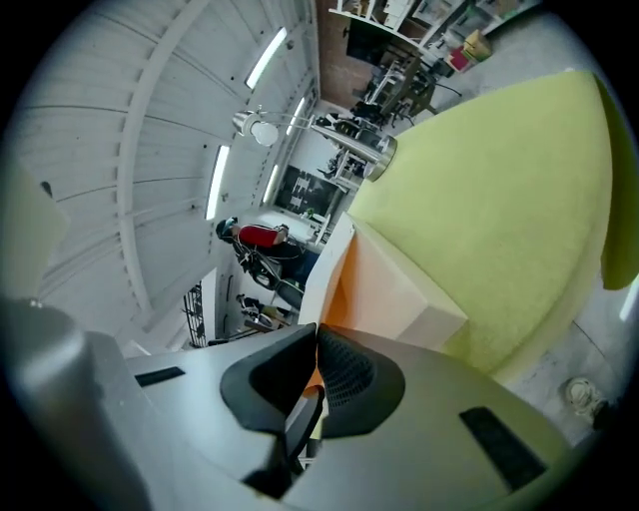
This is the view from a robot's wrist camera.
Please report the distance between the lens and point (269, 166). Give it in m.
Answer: 4.39 meters
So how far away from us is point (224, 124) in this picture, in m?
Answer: 1.81 meters
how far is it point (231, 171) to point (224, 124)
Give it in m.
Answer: 1.06 meters
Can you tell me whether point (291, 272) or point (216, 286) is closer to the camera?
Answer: point (291, 272)
